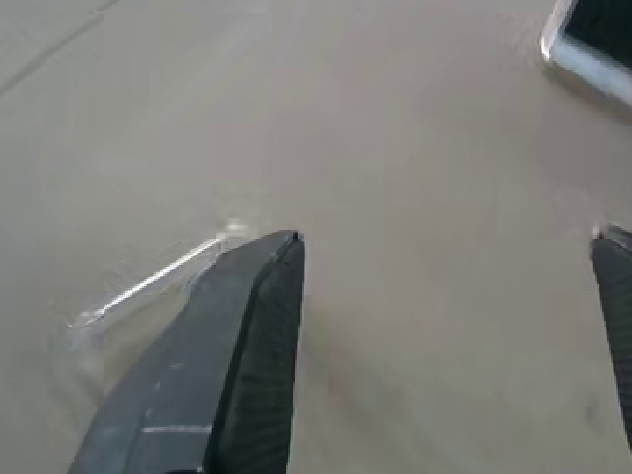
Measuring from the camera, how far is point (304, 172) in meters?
0.224

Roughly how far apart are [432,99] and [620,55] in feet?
0.330

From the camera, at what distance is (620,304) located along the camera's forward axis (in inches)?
3.56

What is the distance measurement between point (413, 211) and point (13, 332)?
0.121m

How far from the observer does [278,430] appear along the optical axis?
0.260 feet

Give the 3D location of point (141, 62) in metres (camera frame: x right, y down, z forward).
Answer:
(-0.057, -0.057, 0.231)

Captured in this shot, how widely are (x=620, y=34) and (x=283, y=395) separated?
0.278 meters

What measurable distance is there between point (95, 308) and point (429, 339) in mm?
93

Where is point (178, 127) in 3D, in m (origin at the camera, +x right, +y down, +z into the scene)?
(-0.043, -0.035, 0.222)

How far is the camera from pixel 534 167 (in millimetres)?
250

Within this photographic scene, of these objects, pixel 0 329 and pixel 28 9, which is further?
pixel 28 9

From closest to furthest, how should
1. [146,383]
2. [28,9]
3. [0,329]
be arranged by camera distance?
[146,383]
[0,329]
[28,9]

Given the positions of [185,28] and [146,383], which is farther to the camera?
[185,28]

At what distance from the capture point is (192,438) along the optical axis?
6.3cm

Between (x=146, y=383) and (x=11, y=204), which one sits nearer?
(x=146, y=383)

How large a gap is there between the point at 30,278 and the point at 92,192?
0.030 meters

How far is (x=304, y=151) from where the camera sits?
0.749 feet

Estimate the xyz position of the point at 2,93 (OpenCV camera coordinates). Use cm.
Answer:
(-9.3, -4.3, 21.4)

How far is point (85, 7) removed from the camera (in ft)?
0.778

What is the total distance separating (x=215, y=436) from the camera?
0.063 meters

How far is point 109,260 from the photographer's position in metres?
0.196

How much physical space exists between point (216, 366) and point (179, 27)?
197 mm

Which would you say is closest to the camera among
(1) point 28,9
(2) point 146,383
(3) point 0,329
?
(2) point 146,383
